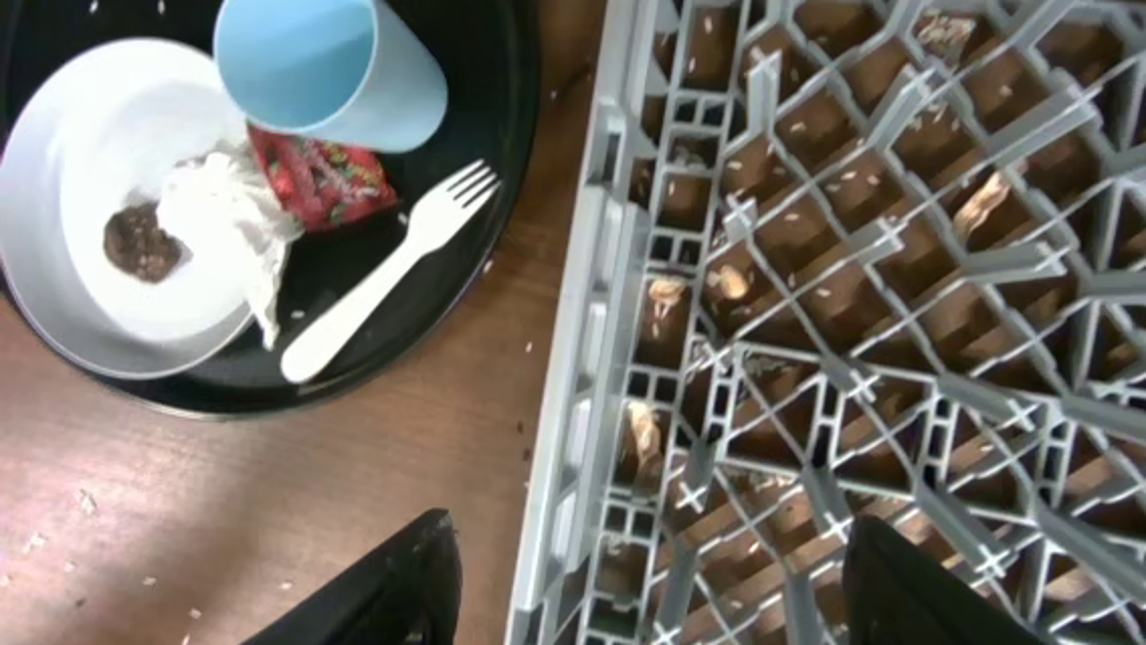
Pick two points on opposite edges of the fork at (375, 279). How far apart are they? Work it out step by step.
Actual size ≈ 16.2 cm
Edges: (283, 374), (487, 166)
Apparent size = √((487 - 283)² + (374 - 166)²) = 291 px
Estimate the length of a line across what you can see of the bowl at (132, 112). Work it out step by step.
Actual size ≈ 19.0 cm
Edges: (116, 42), (130, 379)
Apparent size = √((130 - 116)² + (379 - 42)²) = 337 px
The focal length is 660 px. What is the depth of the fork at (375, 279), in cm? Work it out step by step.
Distance = focal length · actual size / apparent size = 660 · 16.2 / 291 = 36.7 cm
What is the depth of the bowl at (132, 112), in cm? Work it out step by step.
Distance = focal length · actual size / apparent size = 660 · 19.0 / 337 = 37.2 cm
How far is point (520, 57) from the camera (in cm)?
34.3
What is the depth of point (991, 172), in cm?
30.2
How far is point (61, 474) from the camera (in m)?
0.398
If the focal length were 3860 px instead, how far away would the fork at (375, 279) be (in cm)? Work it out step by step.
Distance = focal length · actual size / apparent size = 3860 · 16.2 / 291 = 214.9 cm
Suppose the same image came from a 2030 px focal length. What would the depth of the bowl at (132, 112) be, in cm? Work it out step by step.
Distance = focal length · actual size / apparent size = 2030 · 19.0 / 337 = 114.5 cm
